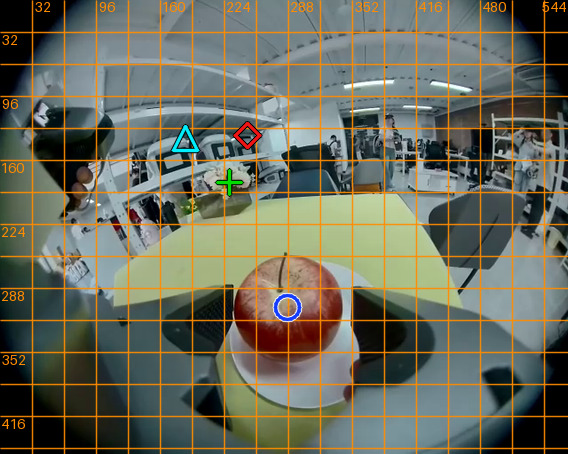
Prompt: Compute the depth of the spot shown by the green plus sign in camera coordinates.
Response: Approx. 41.3 centimeters.

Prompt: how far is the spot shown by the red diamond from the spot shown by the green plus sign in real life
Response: Approx. 197.4 centimeters.

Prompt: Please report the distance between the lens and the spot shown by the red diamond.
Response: Approx. 186.9 centimeters.

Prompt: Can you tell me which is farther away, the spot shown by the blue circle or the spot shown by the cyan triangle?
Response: The spot shown by the cyan triangle.

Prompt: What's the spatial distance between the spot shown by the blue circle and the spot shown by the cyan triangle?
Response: Approx. 175.9 centimeters.

